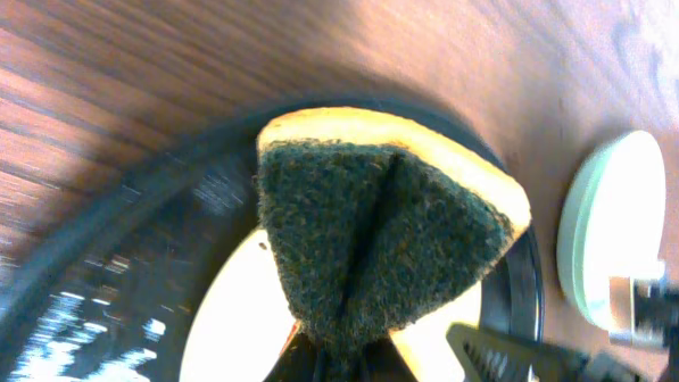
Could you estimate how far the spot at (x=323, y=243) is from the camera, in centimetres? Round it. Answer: 7cm
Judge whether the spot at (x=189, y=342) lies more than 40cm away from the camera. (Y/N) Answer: N
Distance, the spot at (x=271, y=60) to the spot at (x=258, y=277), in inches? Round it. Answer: 4in
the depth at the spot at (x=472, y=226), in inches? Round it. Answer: 3in
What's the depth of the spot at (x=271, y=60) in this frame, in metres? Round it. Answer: 0.18m
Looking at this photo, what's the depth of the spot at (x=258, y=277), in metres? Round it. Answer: 0.18m
